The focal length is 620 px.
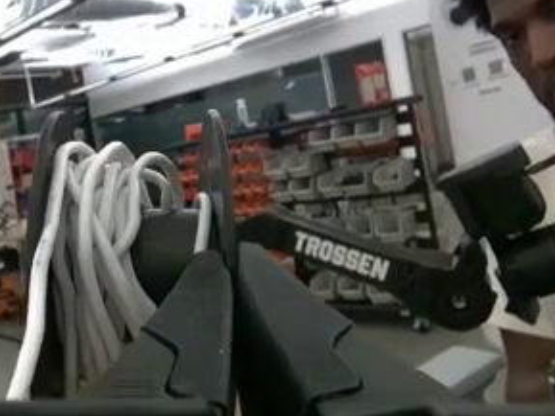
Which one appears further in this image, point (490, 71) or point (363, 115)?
point (363, 115)

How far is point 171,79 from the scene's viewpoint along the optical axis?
18.444 ft

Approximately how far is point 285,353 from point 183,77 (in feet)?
18.879

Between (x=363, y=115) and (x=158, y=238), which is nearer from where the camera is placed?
(x=158, y=238)

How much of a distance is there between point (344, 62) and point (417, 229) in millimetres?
2387

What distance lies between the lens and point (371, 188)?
3534mm

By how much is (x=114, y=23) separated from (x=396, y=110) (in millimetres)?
2992

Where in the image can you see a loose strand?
[22, 365]

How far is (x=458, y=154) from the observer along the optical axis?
9.709 feet

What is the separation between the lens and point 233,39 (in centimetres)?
558.8

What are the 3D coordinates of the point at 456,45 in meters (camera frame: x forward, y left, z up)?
(2.807, -0.759, 0.710)

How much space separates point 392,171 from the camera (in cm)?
346.9

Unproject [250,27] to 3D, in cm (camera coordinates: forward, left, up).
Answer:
(557.9, 25.1, 163.2)

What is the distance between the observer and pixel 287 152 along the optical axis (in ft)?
12.251

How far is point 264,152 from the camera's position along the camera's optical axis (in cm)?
379.4

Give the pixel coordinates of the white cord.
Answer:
(98, 229)

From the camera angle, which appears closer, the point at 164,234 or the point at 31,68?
the point at 164,234

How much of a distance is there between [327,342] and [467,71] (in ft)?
9.517

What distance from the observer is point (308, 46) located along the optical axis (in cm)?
554.5
